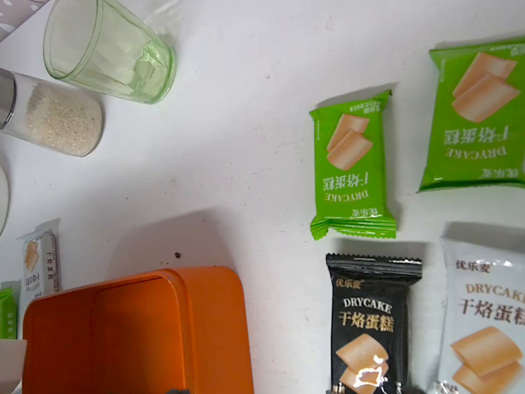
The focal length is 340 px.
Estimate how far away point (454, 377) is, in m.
0.166
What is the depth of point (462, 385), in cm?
16.4
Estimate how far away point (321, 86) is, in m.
0.234
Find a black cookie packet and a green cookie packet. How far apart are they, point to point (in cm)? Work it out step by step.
Black cookie packet: at (372, 281), depth: about 19.0 cm
Green cookie packet: at (482, 103), depth: about 17.2 cm
Difference across the image: about 10.2 cm
Depth difference = 19.0 - 17.2 = 1.8 cm
Distance = sqrt(difference across the image^2 + depth difference^2) = sqrt(10.2^2 + 1.8^2) = 10.4 cm
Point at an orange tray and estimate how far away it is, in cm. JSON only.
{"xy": [147, 334], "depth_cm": 28.8}
